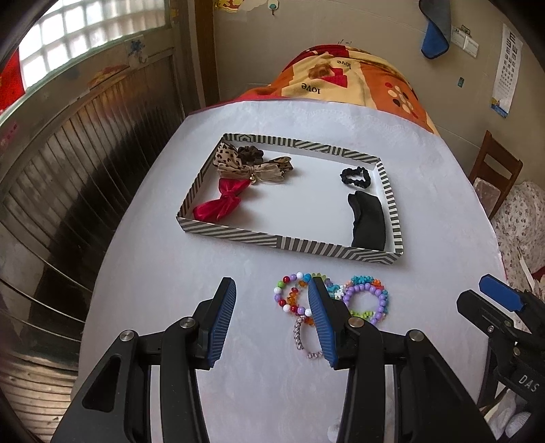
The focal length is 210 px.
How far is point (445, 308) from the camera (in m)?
0.240
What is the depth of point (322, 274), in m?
0.276
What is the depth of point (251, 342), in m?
0.223
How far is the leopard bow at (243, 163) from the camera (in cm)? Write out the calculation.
Actual size ~ 12.9 cm
Endpoints: (213, 157), (284, 173)
Apparent size = sqrt((284 - 213)**2 + (173 - 157)**2) = 73 px
Distance from the camera = focal length * actual size / apparent size = 210 * 12.9 / 73 = 37.1 cm
